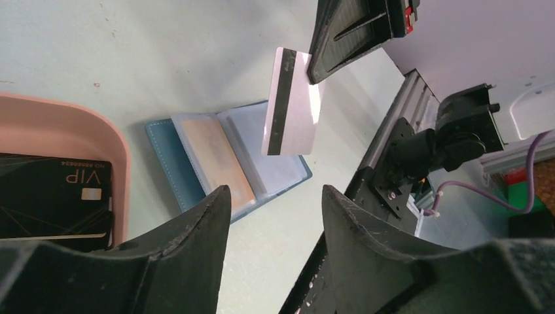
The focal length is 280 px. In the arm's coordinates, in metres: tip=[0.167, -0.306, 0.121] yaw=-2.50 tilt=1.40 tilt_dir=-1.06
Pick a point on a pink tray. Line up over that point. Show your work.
Pink tray: at (49, 127)
Where the gripper would land: (197, 232)
Gap right in the picture ~ -0.116 m
Gap up in the picture ~ 0.052 m
Picture right, in the arm's axes = (cos(yaw), sin(yaw)) = (cos(-2.50), sin(-2.50)) = (-0.801, -0.598)
Picture up, in the arm's axes = (-sin(yaw), cos(yaw)) = (0.598, -0.801)
Move = gap right * picture right + gap up * picture up = -0.116 * (-0.801, -0.598) + 0.052 * (0.598, -0.801) = (0.124, 0.028) m
Target = tip + move = (0.167, -0.306) + (0.124, 0.028) = (0.291, -0.278) m
Distance to move = sqrt(0.124**2 + 0.028**2) = 0.127 m
Lined up before the move (within 0.02 m)? 0.127 >= 0.02, so no
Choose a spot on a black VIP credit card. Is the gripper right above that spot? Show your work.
Black VIP credit card: at (54, 189)
Where the gripper would land: (197, 232)
Gap right in the picture ~ -0.102 m
Gap up in the picture ~ 0.012 m
Picture right, in the arm's axes = (cos(yaw), sin(yaw)) = (cos(-2.50), sin(-2.50)) = (-0.801, -0.598)
Picture up, in the arm's axes = (-sin(yaw), cos(yaw)) = (0.598, -0.801)
Move = gap right * picture right + gap up * picture up = -0.102 * (-0.801, -0.598) + 0.012 * (0.598, -0.801) = (0.089, 0.051) m
Target = tip + move = (0.167, -0.306) + (0.089, 0.051) = (0.256, -0.255) m
Distance to move = sqrt(0.089**2 + 0.051**2) = 0.103 m
Lined up (within 0.02 m)? 0.103 >= 0.02, so no
